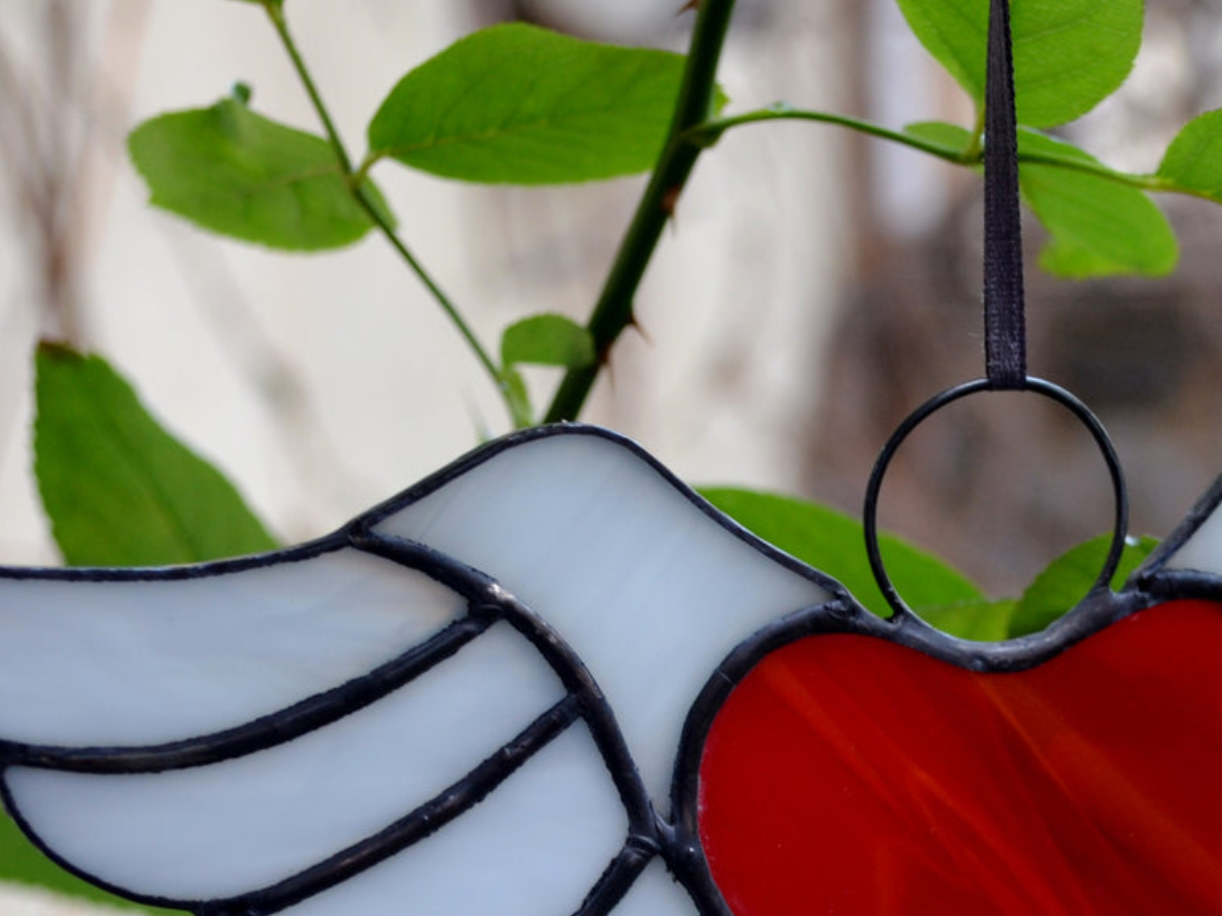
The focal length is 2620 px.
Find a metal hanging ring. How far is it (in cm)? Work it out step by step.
Position in the image: (956, 398)
Edges: (861, 506), (1113, 446)
Size in pixels = sqrt((1113 - 861)^2 + (506 - 446)^2) = 259 px
Actual size: about 2.1 cm
Depth = focal length * actual size / size in pixels = 2620 * 2.1 / 259 = 21.2 cm
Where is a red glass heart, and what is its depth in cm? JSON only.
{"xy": [1013, 842], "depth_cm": 22.1}
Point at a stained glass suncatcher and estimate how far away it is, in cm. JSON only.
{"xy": [910, 801], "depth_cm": 21.8}
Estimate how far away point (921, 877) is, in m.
0.220
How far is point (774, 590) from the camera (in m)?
0.212
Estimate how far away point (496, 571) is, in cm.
20.6
